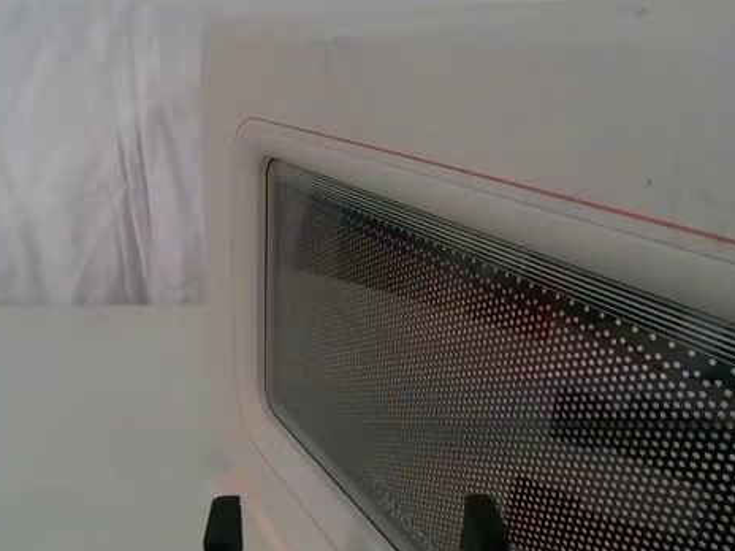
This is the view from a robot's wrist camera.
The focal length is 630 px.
**How far is the spot at (189, 466) located from the spot at (132, 252) (m)? Answer in JSON.**
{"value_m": 0.342}

**which one is more distant the spot at (189, 466) or the spot at (515, 467)
Answer in JSON.**
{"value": "spot at (189, 466)"}

**what depth is the spot at (21, 26) at
Give it in m. Answer in JSON.**
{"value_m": 0.575}

**How far from the camera would you say the spot at (132, 252) is (m)? Answer in JSON.**
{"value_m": 0.657}

**How far is the spot at (186, 263) from me, looking through this camera (m)? Answer in JSON.**
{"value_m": 0.672}

**What is the distance between the spot at (21, 26) and the spot at (186, 263), measured point to point (m)? Answer in JSON.**
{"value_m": 0.276}

